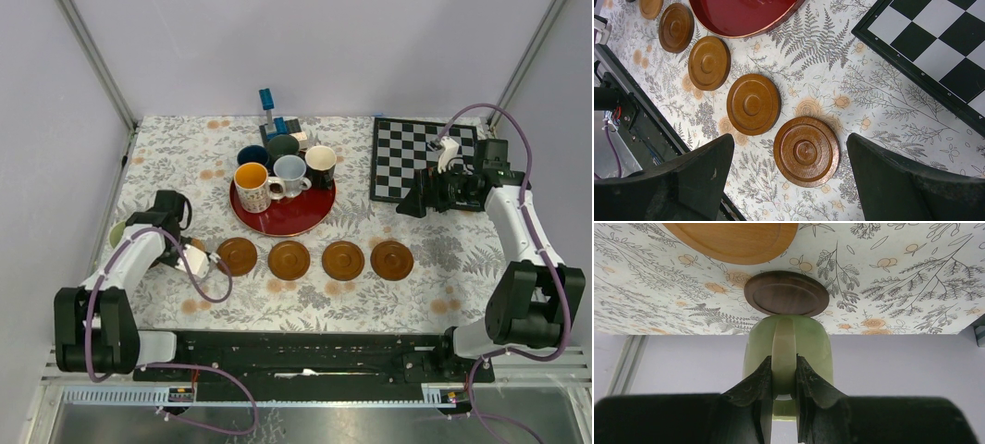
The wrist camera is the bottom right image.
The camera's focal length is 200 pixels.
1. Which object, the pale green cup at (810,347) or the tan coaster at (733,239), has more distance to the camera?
The pale green cup lies farther out.
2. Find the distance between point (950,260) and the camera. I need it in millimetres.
141 mm from the camera.
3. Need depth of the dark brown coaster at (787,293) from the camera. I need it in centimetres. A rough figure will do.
The depth is 20 cm.
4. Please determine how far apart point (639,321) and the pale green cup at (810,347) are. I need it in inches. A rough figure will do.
Best guess: 14 in.
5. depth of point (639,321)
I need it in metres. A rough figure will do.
It's 0.36 m away.
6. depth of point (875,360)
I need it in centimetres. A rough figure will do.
About 33 cm from the camera.
